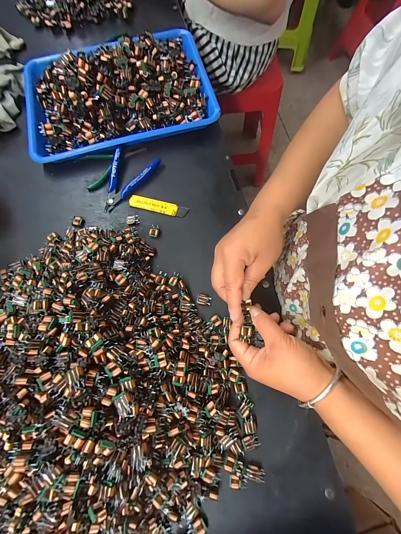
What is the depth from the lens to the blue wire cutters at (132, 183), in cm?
39.1
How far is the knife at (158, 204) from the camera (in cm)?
37.8
